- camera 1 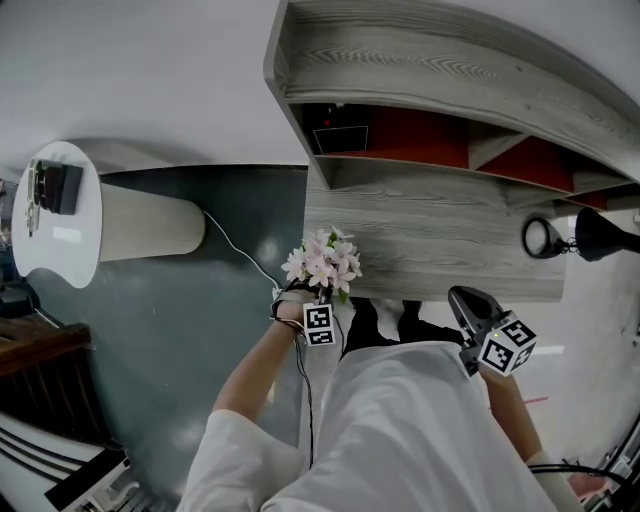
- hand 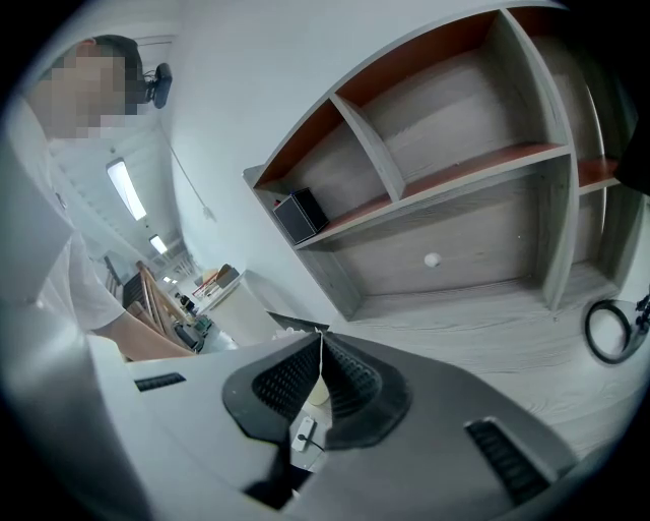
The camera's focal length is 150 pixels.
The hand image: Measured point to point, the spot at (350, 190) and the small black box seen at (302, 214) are 14.2 centimeters apart.
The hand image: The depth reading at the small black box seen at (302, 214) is 36.2 centimeters.
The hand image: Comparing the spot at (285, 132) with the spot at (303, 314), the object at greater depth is the spot at (303, 314).
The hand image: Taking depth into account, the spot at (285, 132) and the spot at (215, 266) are 257.5 centimeters apart.
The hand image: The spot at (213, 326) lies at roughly 293.4 centimeters from the camera.
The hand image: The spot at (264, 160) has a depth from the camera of 48.8 centimeters.
